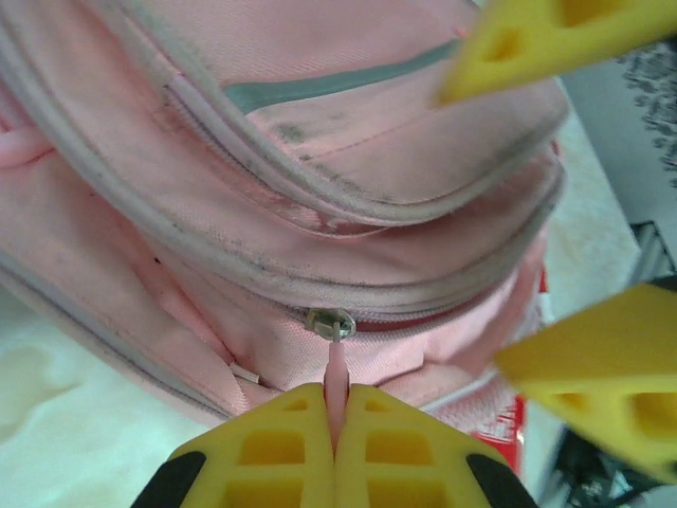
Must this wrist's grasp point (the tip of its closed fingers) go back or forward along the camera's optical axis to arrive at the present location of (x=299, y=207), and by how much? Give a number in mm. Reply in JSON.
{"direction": "forward", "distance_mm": 26}

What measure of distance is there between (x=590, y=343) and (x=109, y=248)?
132mm

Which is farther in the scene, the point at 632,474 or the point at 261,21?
the point at 632,474

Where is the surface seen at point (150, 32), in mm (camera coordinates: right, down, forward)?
(-48, -60, 110)

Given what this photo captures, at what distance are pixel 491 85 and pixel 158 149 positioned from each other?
8.2 cm

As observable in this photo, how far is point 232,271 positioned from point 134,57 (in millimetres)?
63

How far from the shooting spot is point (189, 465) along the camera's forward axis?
6.1 cm

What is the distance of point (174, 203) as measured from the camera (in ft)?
0.34

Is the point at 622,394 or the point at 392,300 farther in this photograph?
the point at 392,300

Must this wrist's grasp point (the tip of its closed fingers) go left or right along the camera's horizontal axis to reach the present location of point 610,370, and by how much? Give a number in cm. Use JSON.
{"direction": "right", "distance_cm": 5.7}

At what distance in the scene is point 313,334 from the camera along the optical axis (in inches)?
4.49

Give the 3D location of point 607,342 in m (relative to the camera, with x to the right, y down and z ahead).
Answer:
(0.065, 0.020, 0.096)

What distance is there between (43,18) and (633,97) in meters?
0.63

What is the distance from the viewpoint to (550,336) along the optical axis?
10.7 cm

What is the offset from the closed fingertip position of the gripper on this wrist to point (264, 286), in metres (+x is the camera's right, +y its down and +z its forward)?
(-0.017, -0.027, 0.009)

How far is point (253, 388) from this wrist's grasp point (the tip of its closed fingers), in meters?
0.04

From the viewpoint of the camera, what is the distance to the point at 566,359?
9.4cm

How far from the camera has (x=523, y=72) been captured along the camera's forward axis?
0.08m

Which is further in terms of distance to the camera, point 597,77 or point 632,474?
point 597,77

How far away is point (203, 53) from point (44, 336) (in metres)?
0.13

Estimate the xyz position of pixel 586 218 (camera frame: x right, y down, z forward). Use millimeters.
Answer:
(287, -44, 465)

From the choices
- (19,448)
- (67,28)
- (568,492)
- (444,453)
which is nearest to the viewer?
(444,453)

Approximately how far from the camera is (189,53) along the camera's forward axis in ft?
0.37

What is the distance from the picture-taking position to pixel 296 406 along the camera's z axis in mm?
81

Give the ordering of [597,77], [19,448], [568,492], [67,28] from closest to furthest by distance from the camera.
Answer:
[67,28] < [19,448] < [568,492] < [597,77]

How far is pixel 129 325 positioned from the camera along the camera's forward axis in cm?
11.5
